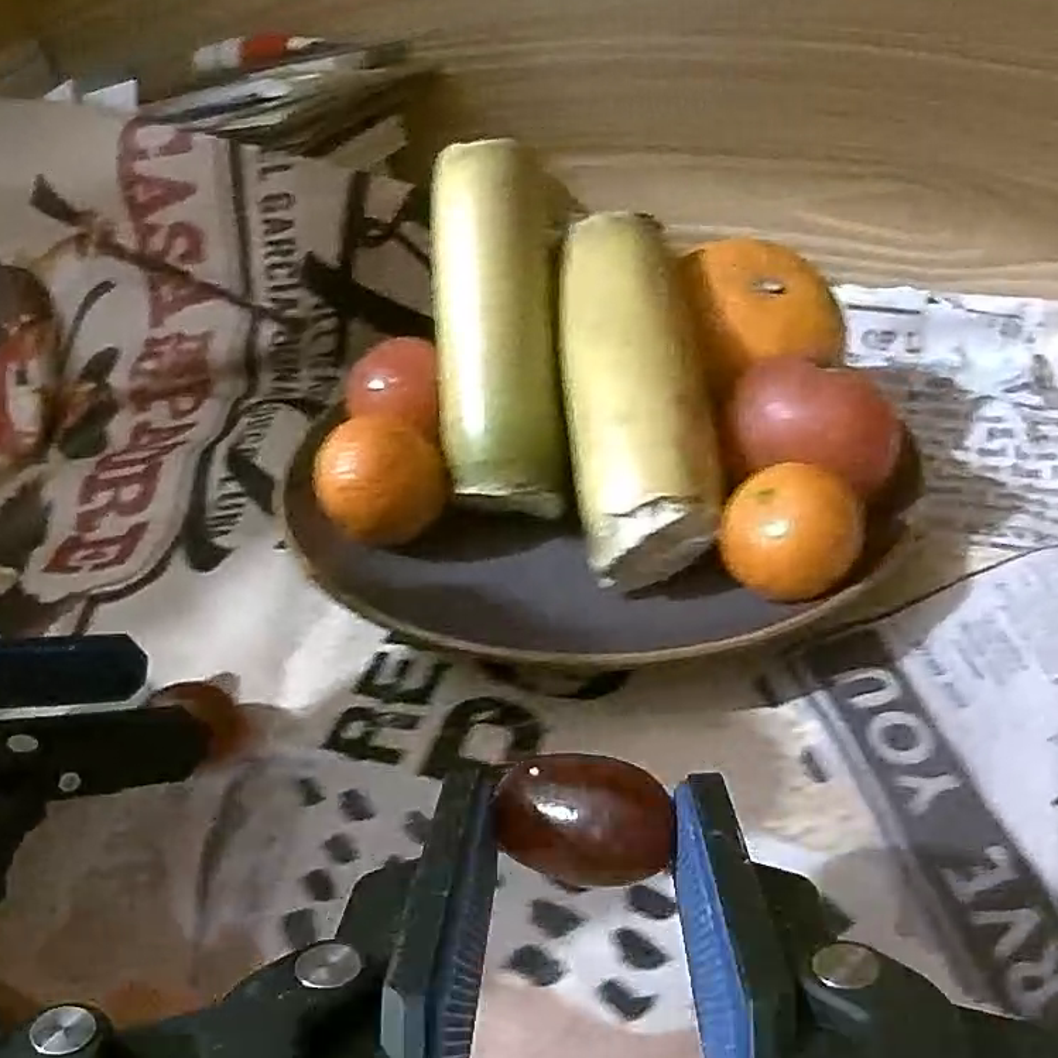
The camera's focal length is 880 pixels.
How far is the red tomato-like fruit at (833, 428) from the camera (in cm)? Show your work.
Real size ≈ 4.8 cm
Edge pixels: (728, 406), (903, 444)
Size in the image = √((903 - 728)² + (444 - 406)²) = 179 px
Distance = focal length × real size / size in the image = 880 × 4.8 / 179 = 23.6 cm
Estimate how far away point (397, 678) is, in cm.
22.5
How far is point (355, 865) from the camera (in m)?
0.184
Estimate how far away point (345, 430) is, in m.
0.230
